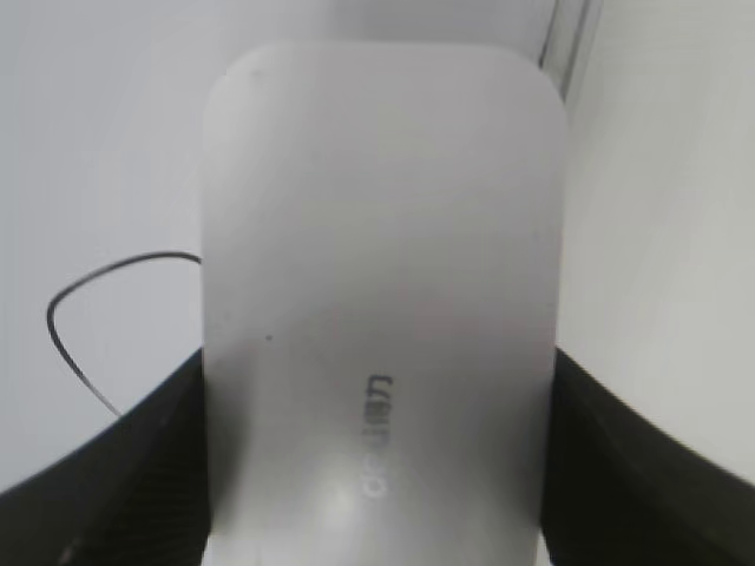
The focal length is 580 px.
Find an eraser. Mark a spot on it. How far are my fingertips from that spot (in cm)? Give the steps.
Where the fingertips would meet: at (374, 382), depth ≈ 12.1 cm
Eraser: at (379, 271), depth ≈ 9.5 cm
Ahead = object depth − fingertip depth = 9.5 − 12.1 = -2.6 cm
Right of the fingertips ≈ 0.1 cm
Down from the fingertips ≈ -2.4 cm
Total distance = √(ahead² + right² + down²) = √((-2.6)² + 0.1² + (-2.4)²) = 3.5 cm
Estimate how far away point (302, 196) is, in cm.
9.3
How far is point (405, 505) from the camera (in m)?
0.10
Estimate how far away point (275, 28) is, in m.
0.23
